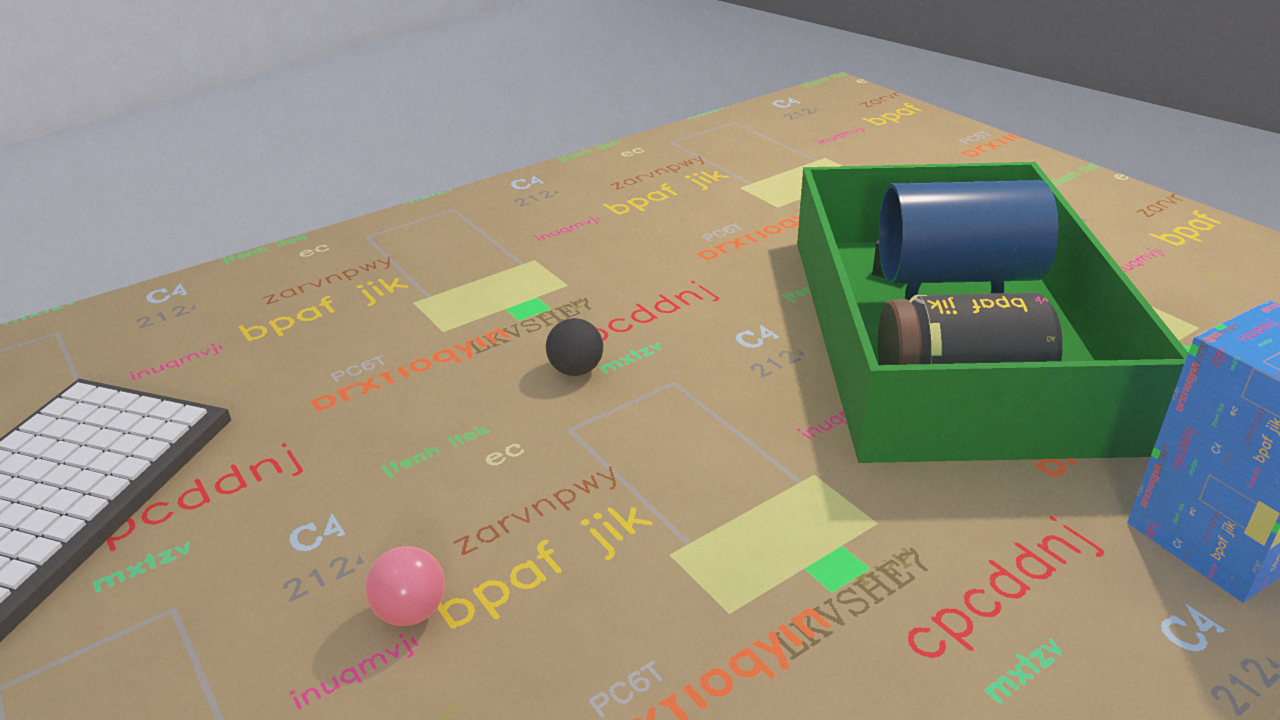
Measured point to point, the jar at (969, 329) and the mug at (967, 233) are nine centimetres apart.
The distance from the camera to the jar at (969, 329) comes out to sixty-six centimetres.
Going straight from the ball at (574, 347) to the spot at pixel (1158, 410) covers thirty-nine centimetres.
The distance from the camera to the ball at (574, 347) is seventy-one centimetres.
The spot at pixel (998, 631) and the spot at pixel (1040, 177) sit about forty-four centimetres from each other.
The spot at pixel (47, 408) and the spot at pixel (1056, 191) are seventy-eight centimetres apart.
